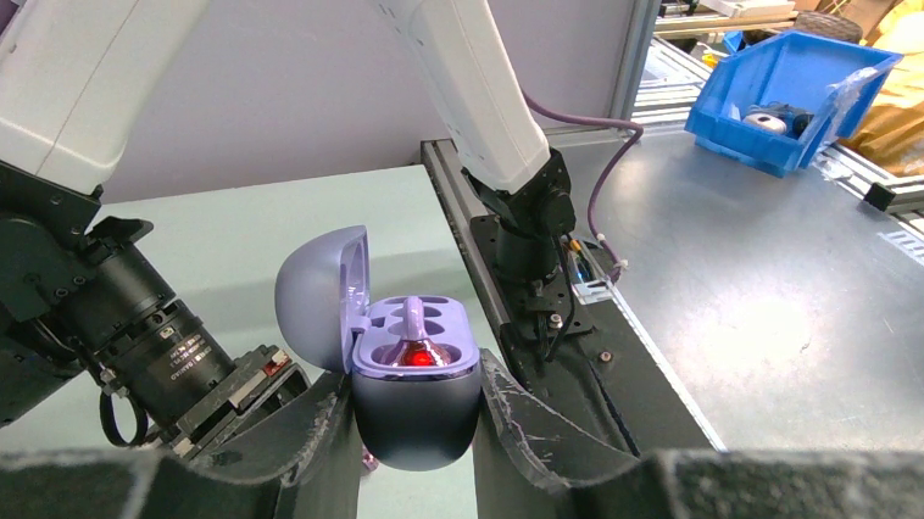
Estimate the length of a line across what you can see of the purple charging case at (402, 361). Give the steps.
Real size ≈ 5.5 cm
Endpoints: (311, 242), (468, 446)
Apparent size = sqrt((468 - 311)^2 + (446 - 242)^2) = 257 px
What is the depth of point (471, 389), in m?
0.106
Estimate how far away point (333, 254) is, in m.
0.108
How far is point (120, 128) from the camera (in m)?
0.244
